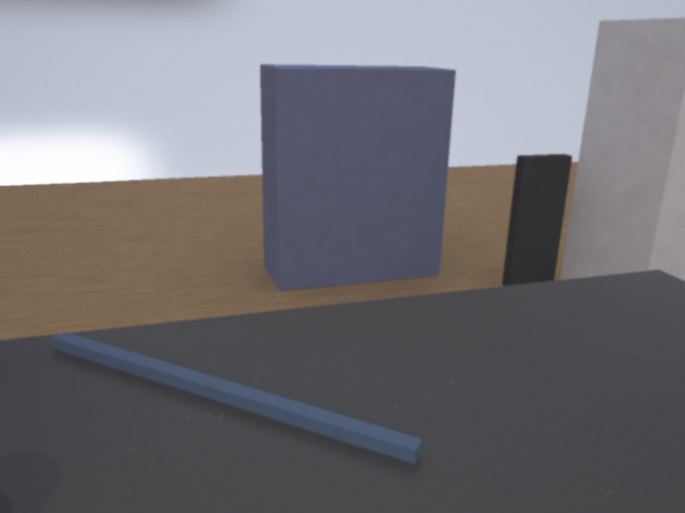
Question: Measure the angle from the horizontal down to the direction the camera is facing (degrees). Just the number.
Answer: 19

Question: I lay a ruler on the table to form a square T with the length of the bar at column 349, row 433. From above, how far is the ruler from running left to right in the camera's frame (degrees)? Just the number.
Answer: 64

